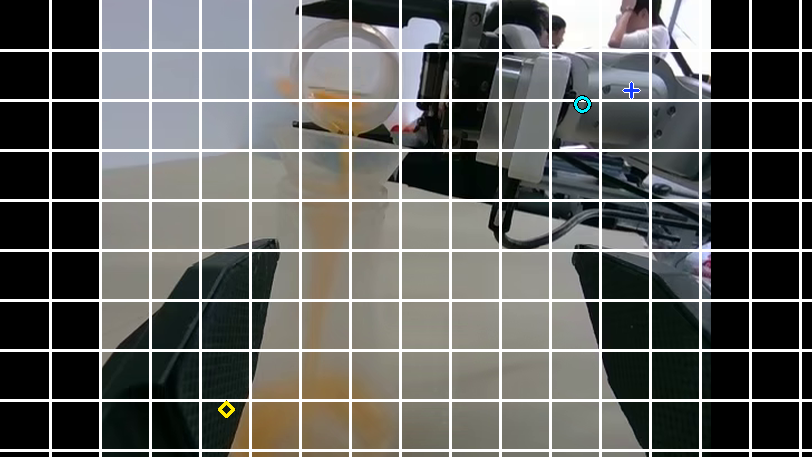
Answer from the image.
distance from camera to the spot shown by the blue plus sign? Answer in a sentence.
I'd estimate 23.5 centimetres.
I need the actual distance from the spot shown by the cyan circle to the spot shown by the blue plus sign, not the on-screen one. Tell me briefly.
3.7 centimetres
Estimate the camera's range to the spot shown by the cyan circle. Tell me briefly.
22.1 centimetres, roughly.
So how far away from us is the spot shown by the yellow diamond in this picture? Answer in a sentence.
The spot shown by the yellow diamond sits about 6.9 centimetres away.
